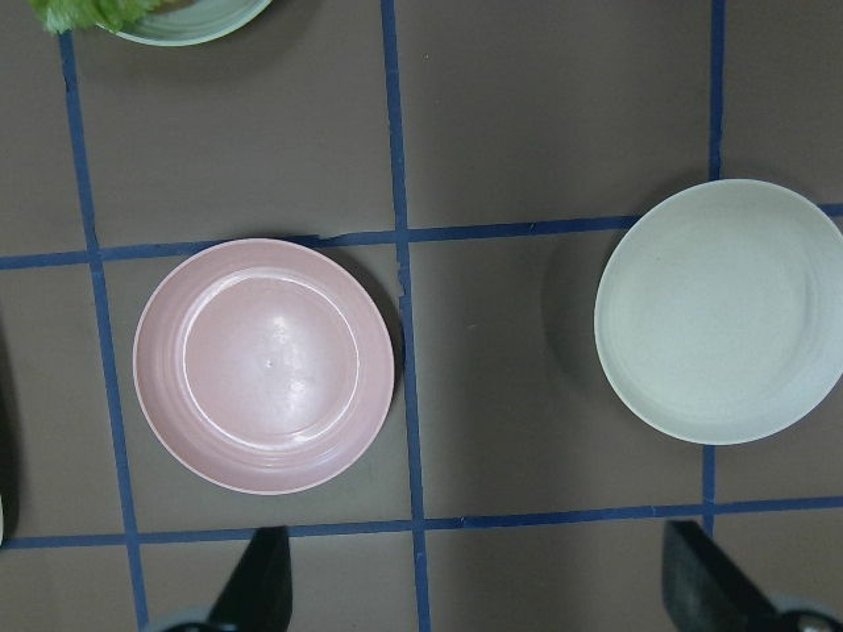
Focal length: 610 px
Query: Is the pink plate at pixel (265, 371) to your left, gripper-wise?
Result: yes
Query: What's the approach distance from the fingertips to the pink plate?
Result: 33.0 cm
